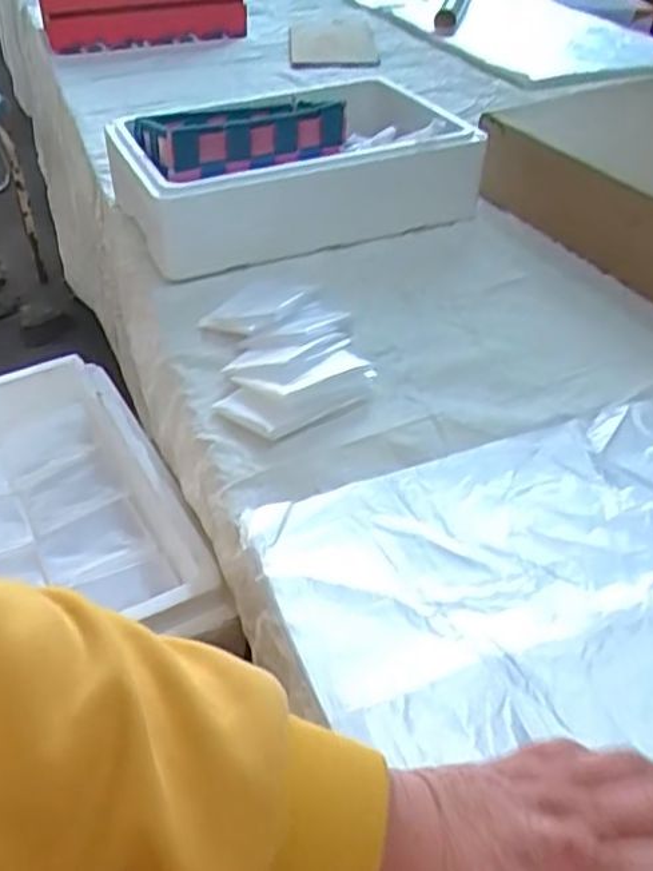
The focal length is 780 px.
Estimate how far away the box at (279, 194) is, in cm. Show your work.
Edge pixels: (118, 206), (485, 143)
True size ≈ 36.4 cm
Apparent size = √((485 - 118)² + (206 - 143)²) = 372 px
Distance = focal length · true size / apparent size = 780 · 36.4 / 372 = 76.3 cm
